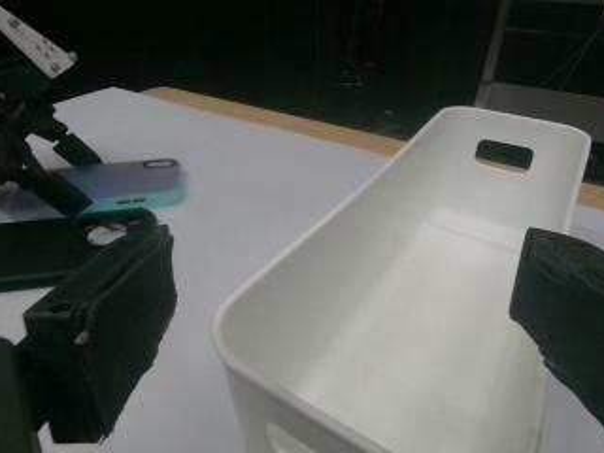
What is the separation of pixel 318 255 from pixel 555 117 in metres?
1.69

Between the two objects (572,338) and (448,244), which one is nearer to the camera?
(572,338)

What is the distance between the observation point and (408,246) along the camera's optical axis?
0.31 meters

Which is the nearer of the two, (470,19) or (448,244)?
(448,244)

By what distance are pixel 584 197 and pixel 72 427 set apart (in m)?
0.49

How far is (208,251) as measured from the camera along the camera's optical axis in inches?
12.54

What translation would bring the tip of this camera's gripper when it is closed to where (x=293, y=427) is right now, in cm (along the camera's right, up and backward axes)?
(-1.1, -5.1, -0.5)

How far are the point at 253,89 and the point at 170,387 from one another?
154.3 cm

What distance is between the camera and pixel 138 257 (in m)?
0.08

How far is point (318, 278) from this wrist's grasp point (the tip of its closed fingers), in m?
0.08

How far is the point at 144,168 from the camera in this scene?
0.40 meters

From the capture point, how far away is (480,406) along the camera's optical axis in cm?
21.2

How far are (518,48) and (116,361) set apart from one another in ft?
6.14

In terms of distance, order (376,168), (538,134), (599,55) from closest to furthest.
(538,134) < (376,168) < (599,55)

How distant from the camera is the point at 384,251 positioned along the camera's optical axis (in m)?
0.27

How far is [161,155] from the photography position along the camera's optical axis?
1.505 feet

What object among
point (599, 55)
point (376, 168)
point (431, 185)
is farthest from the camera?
point (599, 55)

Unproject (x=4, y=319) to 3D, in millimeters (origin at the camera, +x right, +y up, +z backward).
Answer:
(-191, -60, -261)

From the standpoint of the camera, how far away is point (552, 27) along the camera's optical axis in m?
1.48

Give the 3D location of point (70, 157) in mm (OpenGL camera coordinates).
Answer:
(-223, 66, -393)

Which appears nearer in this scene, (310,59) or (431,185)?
(431,185)

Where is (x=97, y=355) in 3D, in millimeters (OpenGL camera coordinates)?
(-33, -21, -65)

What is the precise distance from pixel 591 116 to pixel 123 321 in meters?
1.80

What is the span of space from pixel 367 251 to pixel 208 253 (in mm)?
133

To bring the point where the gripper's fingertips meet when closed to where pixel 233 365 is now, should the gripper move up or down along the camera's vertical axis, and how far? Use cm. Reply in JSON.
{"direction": "down", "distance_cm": 3.5}

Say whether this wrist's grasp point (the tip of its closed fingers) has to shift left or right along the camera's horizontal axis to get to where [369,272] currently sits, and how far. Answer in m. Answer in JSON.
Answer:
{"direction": "right", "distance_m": 0.034}

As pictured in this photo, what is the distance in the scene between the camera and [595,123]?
1470 millimetres
